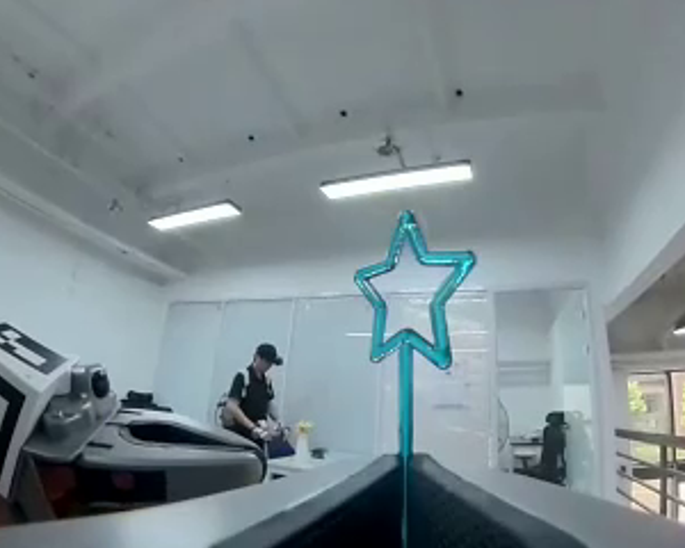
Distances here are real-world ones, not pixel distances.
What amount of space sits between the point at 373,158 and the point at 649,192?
2445 millimetres

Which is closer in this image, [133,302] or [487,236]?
[487,236]

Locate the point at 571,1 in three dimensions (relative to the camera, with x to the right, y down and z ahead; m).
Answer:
(1.463, -1.928, 1.695)

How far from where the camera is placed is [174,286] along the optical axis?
4.979 meters

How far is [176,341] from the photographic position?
455.9cm

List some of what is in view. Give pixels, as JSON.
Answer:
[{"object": "teal star stick", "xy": [407, 405]}]

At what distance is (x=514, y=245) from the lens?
10.005ft

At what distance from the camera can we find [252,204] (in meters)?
4.425

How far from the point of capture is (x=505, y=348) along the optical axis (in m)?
3.219

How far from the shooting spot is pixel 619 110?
1.904 meters

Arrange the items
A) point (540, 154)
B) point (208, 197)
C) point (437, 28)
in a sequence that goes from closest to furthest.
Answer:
point (437, 28)
point (540, 154)
point (208, 197)

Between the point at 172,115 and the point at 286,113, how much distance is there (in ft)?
4.081

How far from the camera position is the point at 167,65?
110.33 inches

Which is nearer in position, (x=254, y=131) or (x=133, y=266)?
(x=254, y=131)

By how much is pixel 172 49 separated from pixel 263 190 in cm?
183.8

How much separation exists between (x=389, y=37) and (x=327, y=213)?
7.058 feet

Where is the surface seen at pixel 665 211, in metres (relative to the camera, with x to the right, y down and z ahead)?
(1.801, -0.394, 1.425)

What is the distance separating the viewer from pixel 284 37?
97.66 inches
